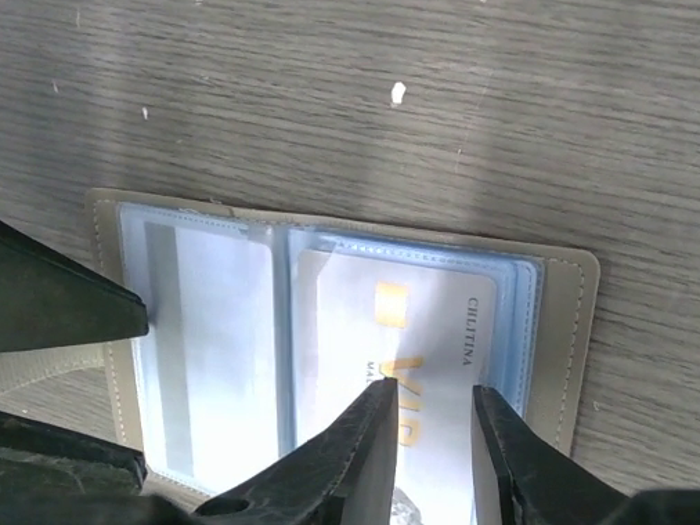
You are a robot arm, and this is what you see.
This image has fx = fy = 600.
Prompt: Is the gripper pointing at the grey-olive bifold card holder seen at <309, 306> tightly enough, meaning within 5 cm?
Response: Yes.

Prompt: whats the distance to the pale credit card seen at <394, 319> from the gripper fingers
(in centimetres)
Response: 2

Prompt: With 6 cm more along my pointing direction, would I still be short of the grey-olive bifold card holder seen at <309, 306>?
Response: No.

